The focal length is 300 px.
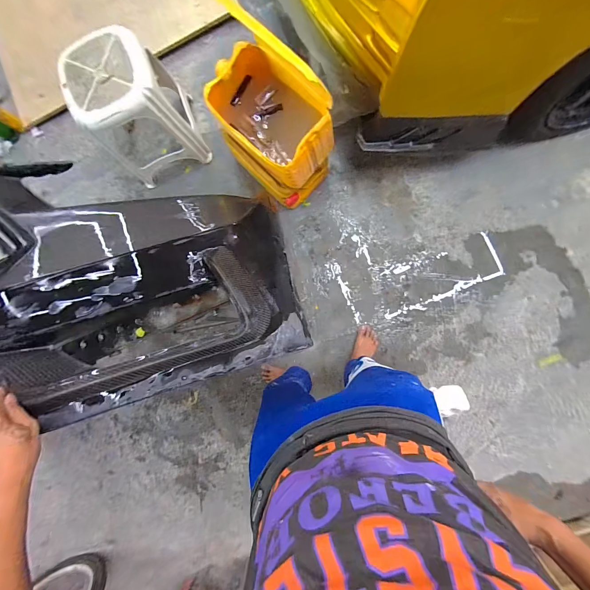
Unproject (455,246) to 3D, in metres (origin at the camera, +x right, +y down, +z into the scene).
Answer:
(0.690, -0.209, 1.287)

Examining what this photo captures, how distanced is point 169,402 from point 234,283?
3.600 ft

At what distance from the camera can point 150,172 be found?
1.440 meters

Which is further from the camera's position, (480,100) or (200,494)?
(200,494)

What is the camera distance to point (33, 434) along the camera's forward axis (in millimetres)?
390

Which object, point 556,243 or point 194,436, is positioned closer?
point 556,243

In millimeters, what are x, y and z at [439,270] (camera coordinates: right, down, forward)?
(626, -104, 1292)

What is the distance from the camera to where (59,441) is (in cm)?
147.1

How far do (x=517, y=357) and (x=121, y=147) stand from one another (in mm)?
1953

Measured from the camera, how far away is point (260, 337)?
619mm

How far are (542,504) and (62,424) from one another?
1712mm

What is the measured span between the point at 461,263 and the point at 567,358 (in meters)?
0.566

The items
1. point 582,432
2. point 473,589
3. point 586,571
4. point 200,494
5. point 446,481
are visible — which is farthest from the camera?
point 200,494

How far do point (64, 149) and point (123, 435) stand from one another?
1.551 metres

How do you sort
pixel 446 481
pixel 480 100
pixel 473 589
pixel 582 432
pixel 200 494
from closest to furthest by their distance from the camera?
pixel 473 589 < pixel 446 481 < pixel 480 100 < pixel 582 432 < pixel 200 494

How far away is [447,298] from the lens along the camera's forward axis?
1275 millimetres

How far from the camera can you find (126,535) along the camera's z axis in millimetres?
1474

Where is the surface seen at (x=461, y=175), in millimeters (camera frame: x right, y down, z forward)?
(697, -497, 1249)

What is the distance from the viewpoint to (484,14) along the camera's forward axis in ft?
3.101

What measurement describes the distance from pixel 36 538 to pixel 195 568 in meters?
0.844

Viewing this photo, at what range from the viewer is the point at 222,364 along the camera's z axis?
568 mm

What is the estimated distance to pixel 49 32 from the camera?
55.41 inches

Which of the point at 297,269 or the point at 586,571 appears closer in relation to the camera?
the point at 586,571
